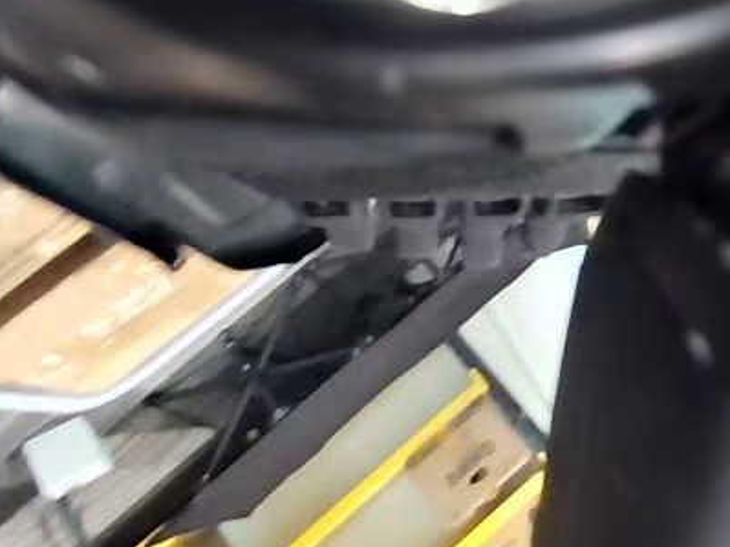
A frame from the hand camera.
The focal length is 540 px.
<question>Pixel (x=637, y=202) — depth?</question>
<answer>Approximately 5 cm</answer>
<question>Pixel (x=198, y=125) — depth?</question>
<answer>Approximately 6 cm</answer>
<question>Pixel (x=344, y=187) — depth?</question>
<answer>Approximately 7 cm</answer>
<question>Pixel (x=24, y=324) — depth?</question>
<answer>Approximately 47 cm</answer>
